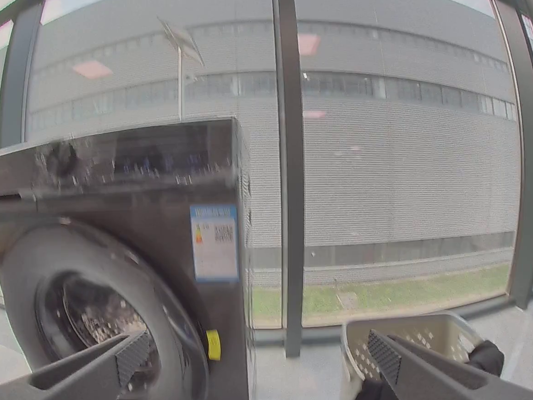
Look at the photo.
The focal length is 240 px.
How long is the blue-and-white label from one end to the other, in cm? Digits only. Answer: 11.2
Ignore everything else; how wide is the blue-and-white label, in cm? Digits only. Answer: 6.6
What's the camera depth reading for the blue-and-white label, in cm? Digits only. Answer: 33.3
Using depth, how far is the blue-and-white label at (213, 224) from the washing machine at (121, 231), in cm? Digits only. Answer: 14.6
